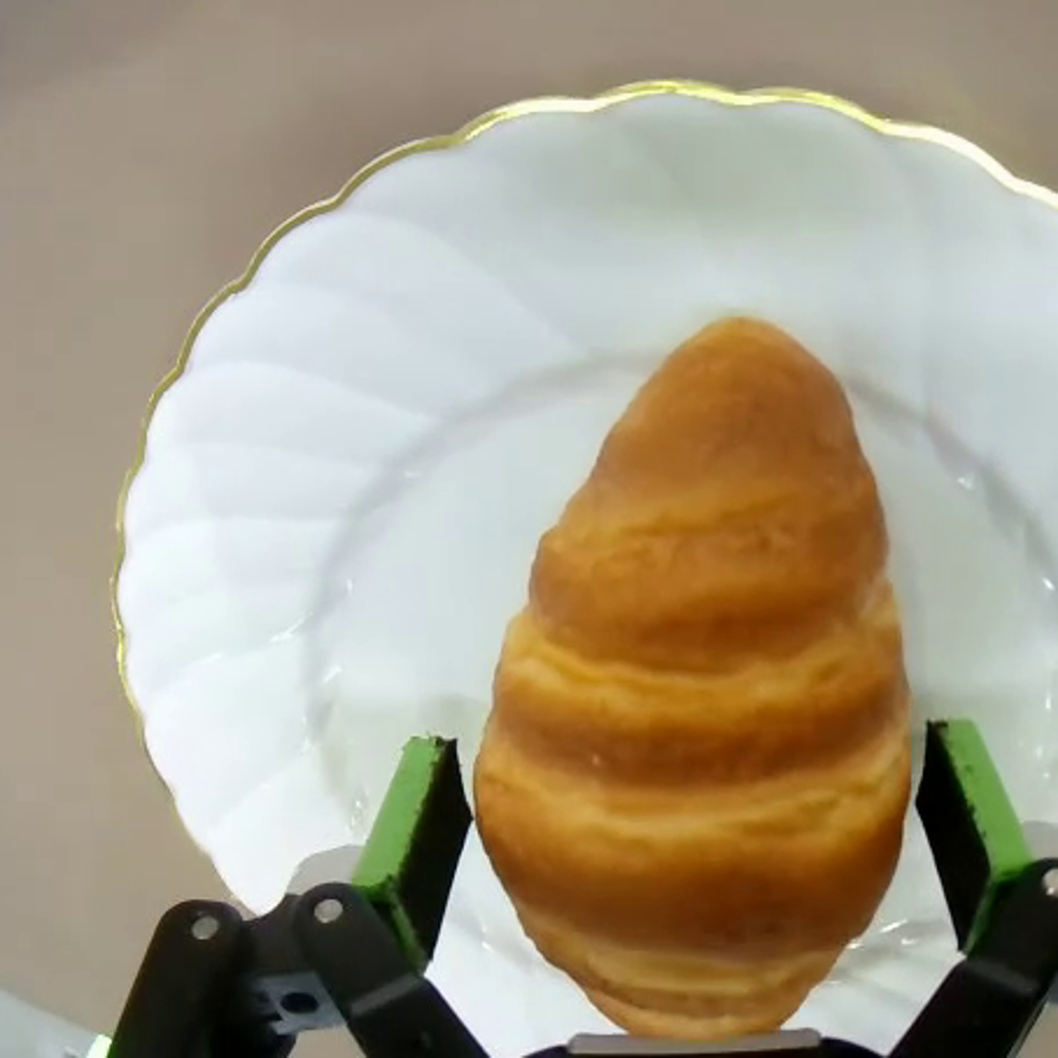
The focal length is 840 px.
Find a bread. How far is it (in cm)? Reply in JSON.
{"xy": [702, 690], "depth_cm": 10.2}
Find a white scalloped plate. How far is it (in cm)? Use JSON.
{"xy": [374, 411], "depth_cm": 11.9}
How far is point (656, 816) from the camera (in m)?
0.103
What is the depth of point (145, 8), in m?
0.109
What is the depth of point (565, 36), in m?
0.109
